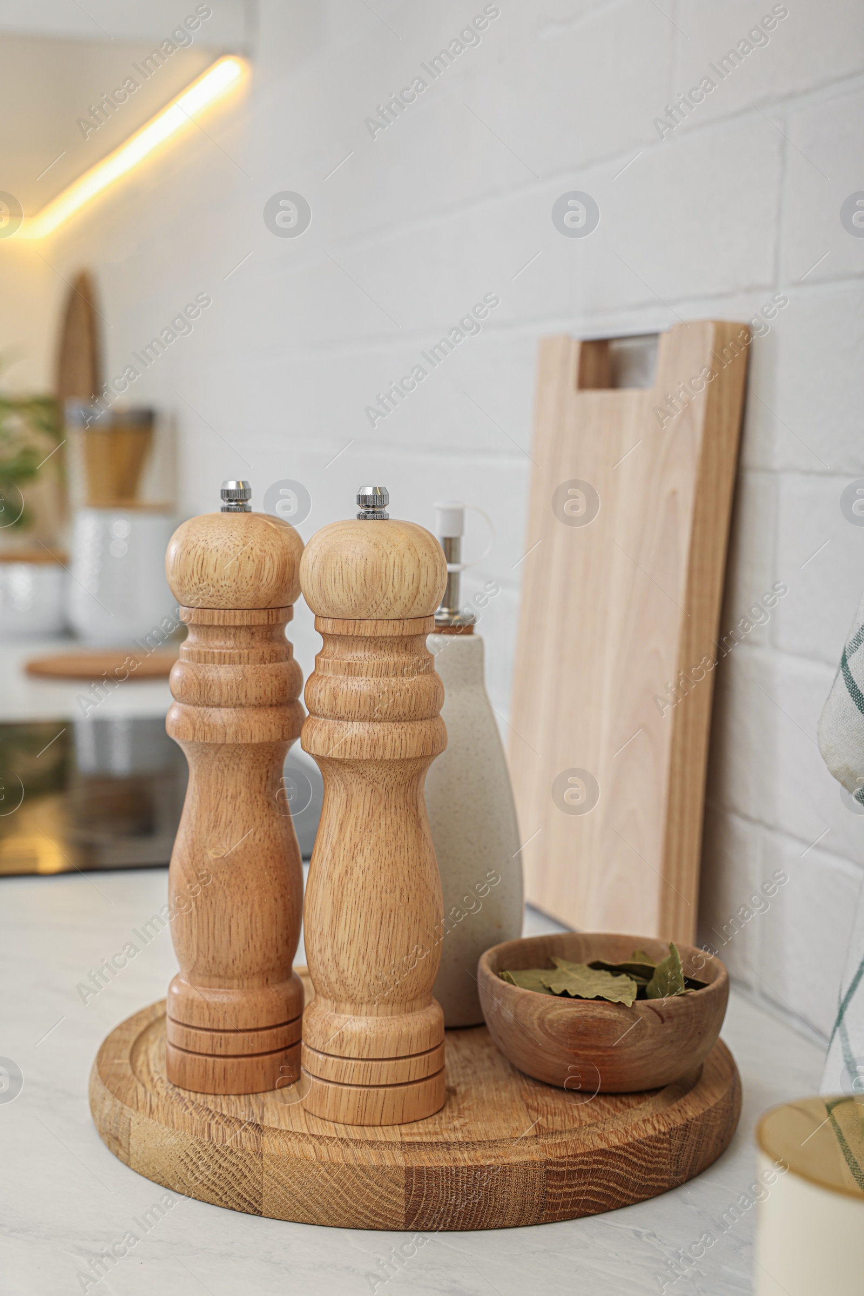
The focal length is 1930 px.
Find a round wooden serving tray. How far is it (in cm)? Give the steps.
Position in the image: (416, 1160)
Opposite edges: (100, 1134), (722, 1150)
Apparent size = √((722 - 100)² + (1150 - 1134)²) = 622 px
Physical size ≈ 20.7 cm
Depth = focal length × physical size / apparent size = 1930 × 20.7 / 622 = 64.2 cm
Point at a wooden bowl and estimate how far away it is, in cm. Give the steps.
Position in the image: (599, 1023)
Opposite edges: (482, 1005), (718, 1028)
Apparent size = √((718 - 482)² + (1028 - 1005)²) = 237 px
Physical size ≈ 8.1 cm
Depth = focal length × physical size / apparent size = 1930 × 8.1 / 237 = 66.0 cm
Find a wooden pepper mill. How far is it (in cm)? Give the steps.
Position in the image: (373, 823)
Opposite edges: (373, 491), (373, 1124)
Apparent size = 1124 - 491 = 633 px
Physical size ≈ 20.9 cm
Depth = focal length × physical size / apparent size = 1930 × 20.9 / 633 = 63.7 cm
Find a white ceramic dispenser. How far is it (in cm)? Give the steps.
Position in the image: (469, 800)
Opposite edges: (450, 501), (477, 1021)
Apparent size = √((477 - 450)² + (1021 - 501)²) = 521 px
Physical size ≈ 20.2 cm
Depth = focal length × physical size / apparent size = 1930 × 20.2 / 521 = 74.8 cm
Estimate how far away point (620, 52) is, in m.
0.944
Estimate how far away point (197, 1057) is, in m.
0.674
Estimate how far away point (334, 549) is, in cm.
62.5
